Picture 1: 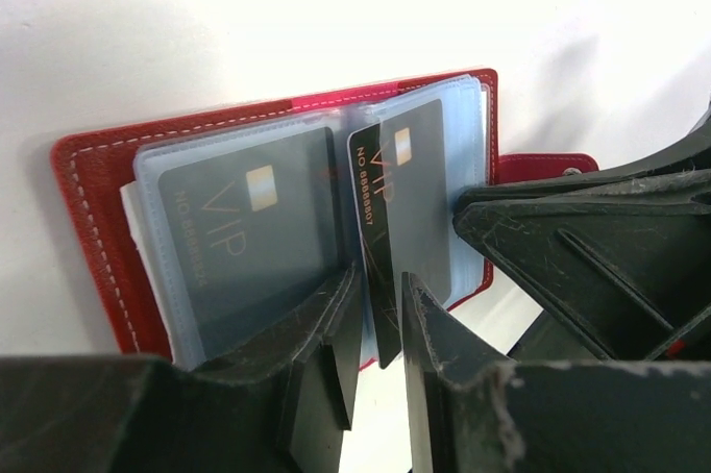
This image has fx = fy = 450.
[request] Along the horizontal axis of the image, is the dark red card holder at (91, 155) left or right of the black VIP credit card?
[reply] left
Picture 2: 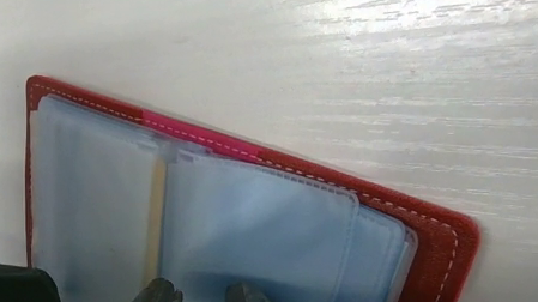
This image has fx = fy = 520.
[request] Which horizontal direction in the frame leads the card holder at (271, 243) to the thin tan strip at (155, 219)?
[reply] left
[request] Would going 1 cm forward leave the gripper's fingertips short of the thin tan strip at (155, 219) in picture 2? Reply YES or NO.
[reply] YES
